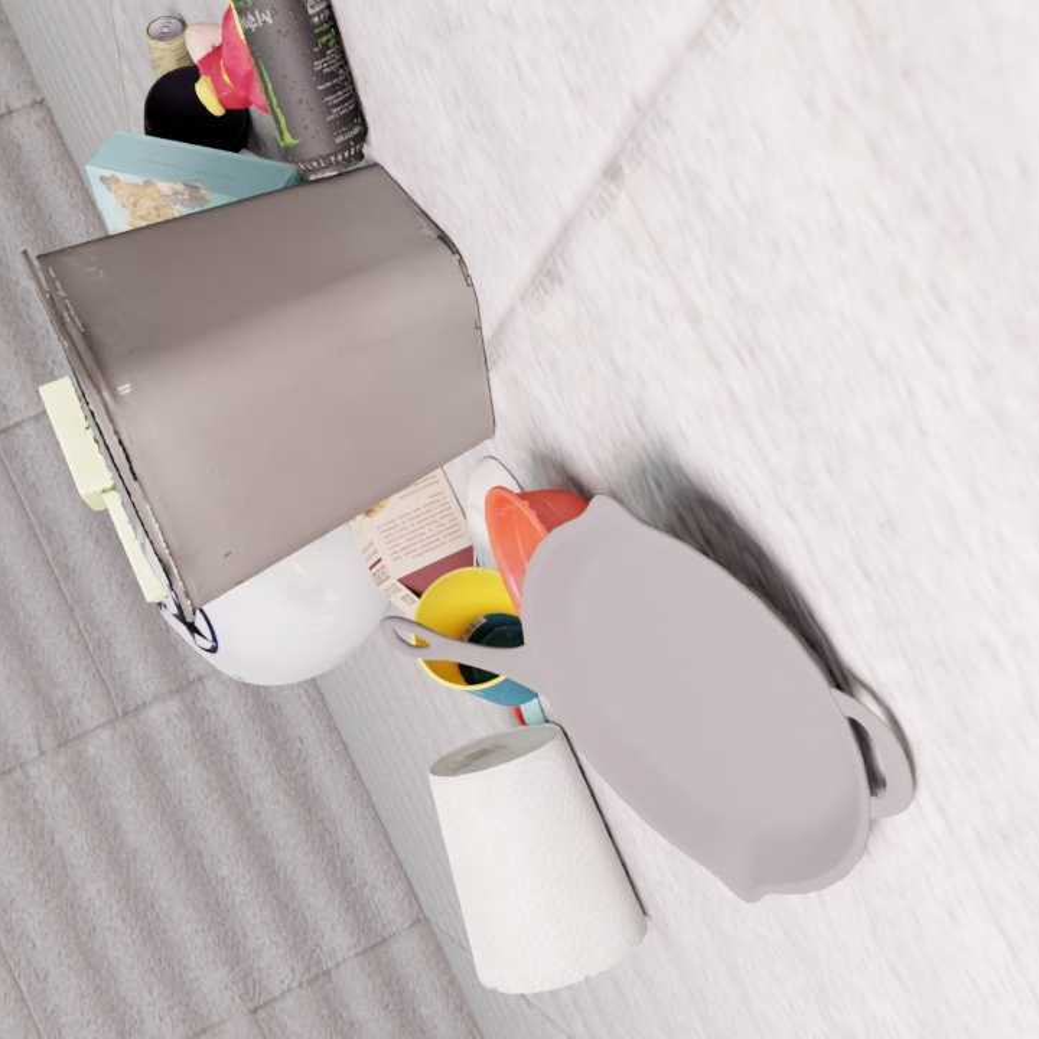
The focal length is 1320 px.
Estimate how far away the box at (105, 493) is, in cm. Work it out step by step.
Edge pixels: (49, 382), (155, 604)
Actual size across the view ~ 14.9 cm
Apparent size = sqrt((155 - 49)**2 + (604 - 382)**2) = 246 px
Distance = focal length * actual size / apparent size = 1320 * 14.9 / 246 = 80.0 cm
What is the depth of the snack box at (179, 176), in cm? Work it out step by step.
Edge pixels: (102, 220), (295, 169)
Actual size across the view ~ 15.8 cm
Apparent size = sqrt((295 - 102)**2 + (220 - 169)**2) = 200 px
Distance = focal length * actual size / apparent size = 1320 * 15.8 / 200 = 104.3 cm
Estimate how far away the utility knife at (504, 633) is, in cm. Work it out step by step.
Edge pixels: (482, 561), (523, 724)
Actual size across the view ~ 12.7 cm
Apparent size = sqrt((523 - 482)**2 + (724 - 561)**2) = 168 px
Distance = focal length * actual size / apparent size = 1320 * 12.7 / 168 = 99.8 cm
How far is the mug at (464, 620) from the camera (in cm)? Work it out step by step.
Edge pixels: (466, 567), (499, 705)
Actual size across the view ~ 9.4 cm
Apparent size = sqrt((499 - 466)**2 + (705 - 567)**2) = 142 px
Distance = focal length * actual size / apparent size = 1320 * 9.4 / 142 = 87.4 cm
